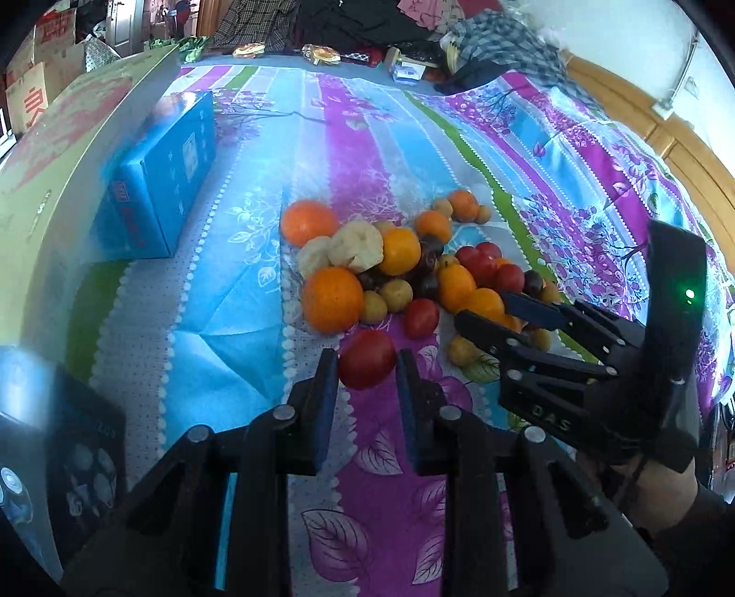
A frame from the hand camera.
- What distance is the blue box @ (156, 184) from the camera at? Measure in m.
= 0.137
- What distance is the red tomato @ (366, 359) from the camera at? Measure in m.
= 0.114
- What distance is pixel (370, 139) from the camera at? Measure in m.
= 0.381
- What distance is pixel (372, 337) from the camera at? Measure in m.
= 0.120
